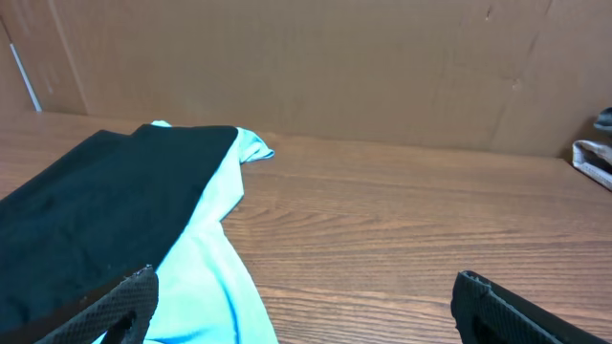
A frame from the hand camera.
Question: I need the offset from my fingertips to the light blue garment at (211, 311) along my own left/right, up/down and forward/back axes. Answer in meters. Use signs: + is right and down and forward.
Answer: (-0.081, 0.149, 0.113)

